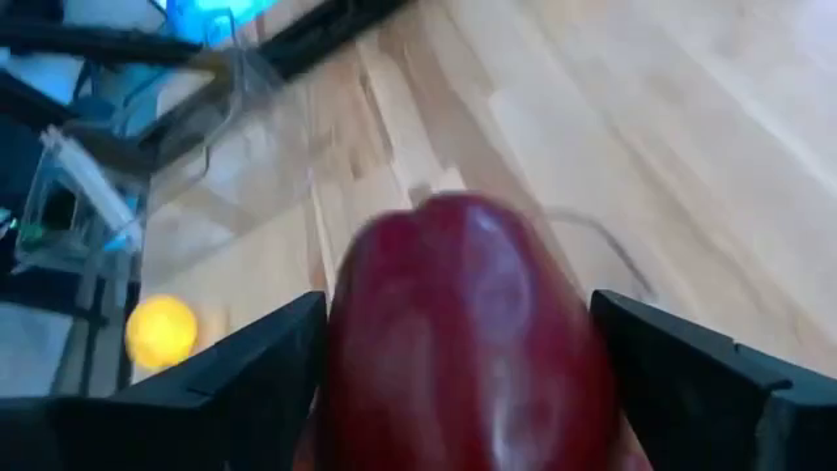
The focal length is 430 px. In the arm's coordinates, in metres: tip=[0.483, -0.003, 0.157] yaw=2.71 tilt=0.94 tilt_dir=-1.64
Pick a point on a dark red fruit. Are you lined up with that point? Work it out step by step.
Dark red fruit: at (464, 340)
Spot straight below the gripper: (468, 310)
Offset right in the image ≈ 0.008 m
Offset up in the image ≈ -0.015 m
Image right, in the arm's axes = (cos(yaw), sin(yaw)) = (cos(2.71), sin(2.71)) = (-0.908, 0.418)
Image up, in the arm's axes = (-sin(yaw), cos(yaw)) = (-0.418, -0.908)
Move = offset right · image right + offset up · image up = 0.008 · (-0.908, 0.418) + (-0.015) · (-0.418, -0.908) = (-0.001, 0.017) m
Target = tip + move = (0.483, -0.003) + (-0.001, 0.017) = (0.482, 0.014) m
Distance to move = √((-0.001)² + 0.017²) = 0.017 m
Lined up (within 0.02 m)? 0.017 < 0.02, so yes
